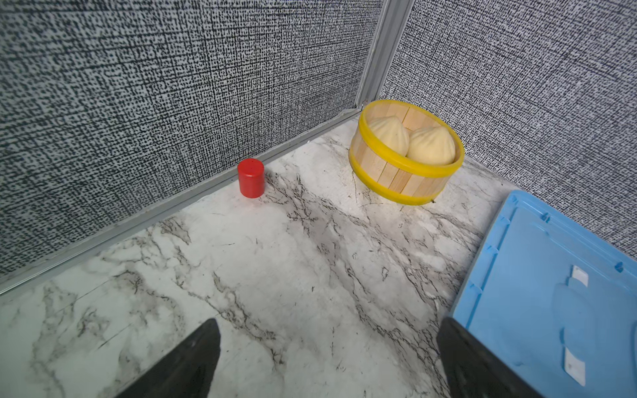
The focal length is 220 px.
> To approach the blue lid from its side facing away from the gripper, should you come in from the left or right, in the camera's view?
right
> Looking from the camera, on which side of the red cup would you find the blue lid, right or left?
right
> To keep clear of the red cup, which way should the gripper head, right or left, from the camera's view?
right
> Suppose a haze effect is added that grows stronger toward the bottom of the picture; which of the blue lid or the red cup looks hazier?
the blue lid
